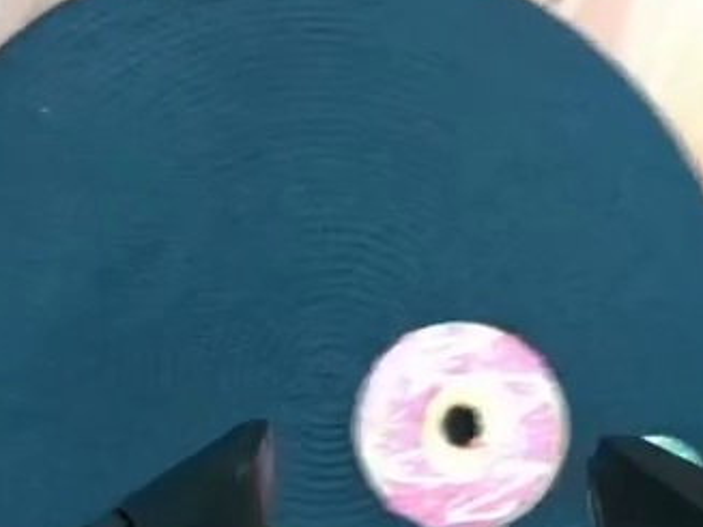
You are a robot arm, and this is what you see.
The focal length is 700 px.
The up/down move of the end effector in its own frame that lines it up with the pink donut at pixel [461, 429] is 74 millimetres down.
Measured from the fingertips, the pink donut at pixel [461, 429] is 169 millimetres away.
